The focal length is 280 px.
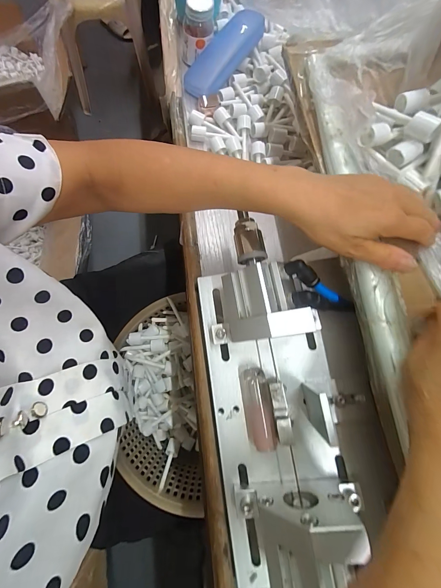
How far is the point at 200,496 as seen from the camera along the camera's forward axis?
0.468 metres

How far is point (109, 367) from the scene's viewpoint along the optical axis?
0.237 metres

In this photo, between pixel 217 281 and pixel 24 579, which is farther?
pixel 217 281

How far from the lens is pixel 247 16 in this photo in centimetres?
36.4

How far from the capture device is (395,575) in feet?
0.550

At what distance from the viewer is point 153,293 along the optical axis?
0.485 meters

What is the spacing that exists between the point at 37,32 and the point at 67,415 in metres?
1.261

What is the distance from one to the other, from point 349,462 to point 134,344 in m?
0.339

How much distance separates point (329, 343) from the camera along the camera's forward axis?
301 mm

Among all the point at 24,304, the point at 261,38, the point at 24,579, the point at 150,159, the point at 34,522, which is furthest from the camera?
the point at 261,38

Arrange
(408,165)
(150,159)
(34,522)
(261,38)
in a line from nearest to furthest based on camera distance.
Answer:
(34,522) < (150,159) < (408,165) < (261,38)

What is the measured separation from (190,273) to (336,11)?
43.0cm

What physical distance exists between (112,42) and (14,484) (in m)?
1.908

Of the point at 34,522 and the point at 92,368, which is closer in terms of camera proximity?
the point at 34,522

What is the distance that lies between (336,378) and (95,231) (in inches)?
39.85

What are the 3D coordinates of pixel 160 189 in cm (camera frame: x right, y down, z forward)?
(-5.2, -9.2, 22.5)

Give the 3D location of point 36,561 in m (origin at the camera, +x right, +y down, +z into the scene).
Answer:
(-0.094, 0.131, 0.154)

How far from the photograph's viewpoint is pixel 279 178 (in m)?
0.207

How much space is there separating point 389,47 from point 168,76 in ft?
0.971

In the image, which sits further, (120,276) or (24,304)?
(120,276)

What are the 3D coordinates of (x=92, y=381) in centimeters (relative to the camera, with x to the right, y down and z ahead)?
(-10.0, 6.4, 22.0)

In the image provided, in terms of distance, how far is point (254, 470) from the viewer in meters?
0.296

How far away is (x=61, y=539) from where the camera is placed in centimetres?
16.4
